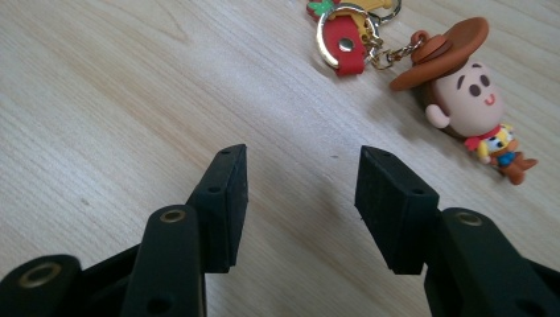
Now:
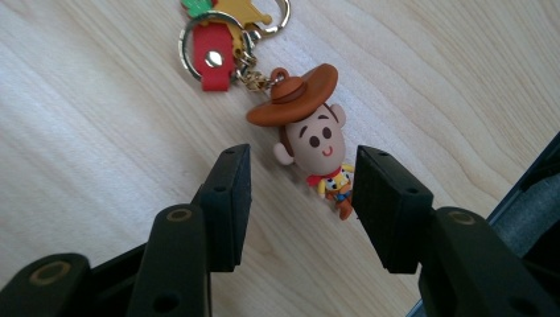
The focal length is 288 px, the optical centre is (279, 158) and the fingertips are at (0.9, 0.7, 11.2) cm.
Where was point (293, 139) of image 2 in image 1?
[450, 93]
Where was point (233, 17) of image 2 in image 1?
[358, 5]
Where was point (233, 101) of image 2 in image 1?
[365, 83]
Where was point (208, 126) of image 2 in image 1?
[346, 108]
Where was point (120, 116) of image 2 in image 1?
[267, 111]
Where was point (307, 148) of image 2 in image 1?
[467, 99]
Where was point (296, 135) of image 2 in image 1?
[453, 87]
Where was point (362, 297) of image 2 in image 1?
out of view
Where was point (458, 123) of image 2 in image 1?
out of view
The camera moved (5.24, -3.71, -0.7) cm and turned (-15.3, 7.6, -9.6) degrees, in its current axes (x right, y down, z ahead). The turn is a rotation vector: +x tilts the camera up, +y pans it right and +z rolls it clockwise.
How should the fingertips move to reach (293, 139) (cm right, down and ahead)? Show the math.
In image 1: (450, 93)
Lens distortion: small
With the camera's turn undone = (450, 93) rotated by (15.3, -7.6, 9.6) degrees = (428, 42)
Parallax in x = 428 - 293 = 135 px
Pixels from centre = 428 - 279 = 149 px
Depth = (focal length * move right - pixels from centre * move ahead) / parallax = (288 * 5.24 - 149 * (-0.7)) / 135 = (1509.12 - (-104.3)) / 135 = 1613.42 / 135 = 12.0 cm
Right of the camera = (x - centre x) * depth / focal length = (293 - 279) * 12.0 / 288 = 0.6 cm
Down from the camera = (y - centre y) * depth / focal length = (139 - 158) * 12.0 / 288 = -0.8 cm
From the fingertips = (right, down, depth) - fingertips = (0.6, -0.8, 12.0) - (0.9, 0.7, 11.2) = (-0.3, -1.5, 0.8) cm
Is that point where the fingertips would close? maybe
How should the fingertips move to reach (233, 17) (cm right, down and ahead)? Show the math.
In image 1: (358, 5)
Lens distortion: small
With the camera's turn undone = (358, 5) rotated by (15.3, -7.6, 9.6) degrees = (365, -88)
Parallax in x = 365 - 233 = 132 px
Pixels from centre = 365 - 279 = 86 px
Depth = (focal length * move right - pixels from centre * move ahead) / parallax = (288 * 5.24 - 86 * (-0.7)) / 132 = (1509.12 - (-60.2)) / 132 = 1569.32 / 132 = 11.9 cm
Right of the camera = (x - centre x) * depth / focal length = (233 - 279) * 11.9 / 288 = -1.9 cm
Down from the camera = (y - centre y) * depth / focal length = (17 - 158) * 11.9 / 288 = -5.8 cm
From the fingertips = (right, down, depth) - fingertips = (-1.9, -5.8, 11.9) - (0.9, 0.7, 11.2) = (-2.8, -6.5, 0.7) cm
Is that point where the fingertips would close? no
